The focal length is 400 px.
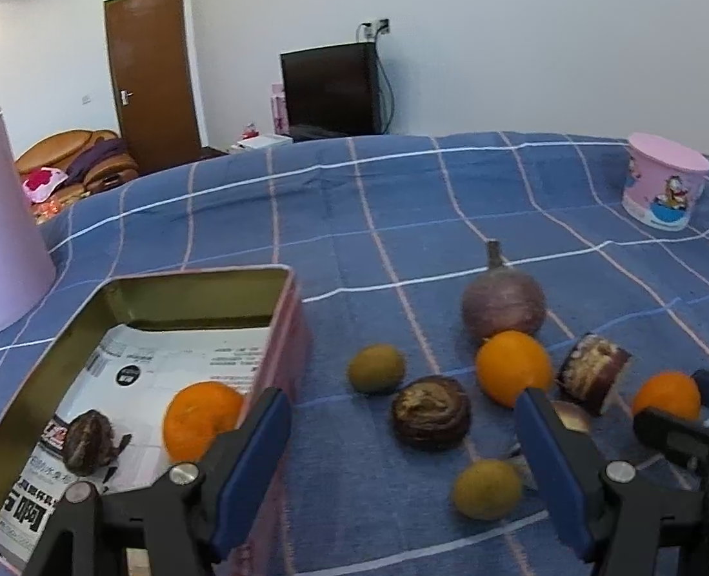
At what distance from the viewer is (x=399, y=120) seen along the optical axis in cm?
161.2

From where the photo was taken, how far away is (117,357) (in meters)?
0.236

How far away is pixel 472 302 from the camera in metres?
0.206

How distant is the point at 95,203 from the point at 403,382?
1.361 ft

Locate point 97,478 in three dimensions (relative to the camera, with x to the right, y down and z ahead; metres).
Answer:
(-0.140, 0.098, 0.158)

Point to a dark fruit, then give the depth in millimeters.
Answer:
(89,441), 147 millimeters

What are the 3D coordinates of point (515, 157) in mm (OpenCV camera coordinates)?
(175, -147, 394)

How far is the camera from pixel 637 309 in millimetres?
220

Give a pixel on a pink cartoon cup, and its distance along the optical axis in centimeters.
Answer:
[664, 189], 30.2 centimeters

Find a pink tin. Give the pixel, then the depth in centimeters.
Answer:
[283,341], 18.7 centimeters

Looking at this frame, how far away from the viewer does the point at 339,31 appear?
1672mm

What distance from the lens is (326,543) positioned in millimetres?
135

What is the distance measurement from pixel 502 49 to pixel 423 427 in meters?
1.330

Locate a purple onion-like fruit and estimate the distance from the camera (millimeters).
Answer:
(502, 302), 194 millimeters

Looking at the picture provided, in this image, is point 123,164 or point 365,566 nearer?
point 365,566

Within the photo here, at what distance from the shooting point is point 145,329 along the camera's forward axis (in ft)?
0.853

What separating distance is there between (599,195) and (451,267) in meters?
0.249

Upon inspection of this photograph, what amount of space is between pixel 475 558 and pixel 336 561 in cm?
5.4

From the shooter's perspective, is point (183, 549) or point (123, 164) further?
point (123, 164)

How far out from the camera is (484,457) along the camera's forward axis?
0.523ft

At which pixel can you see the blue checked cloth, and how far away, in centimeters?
(412,212), 37.6 centimeters
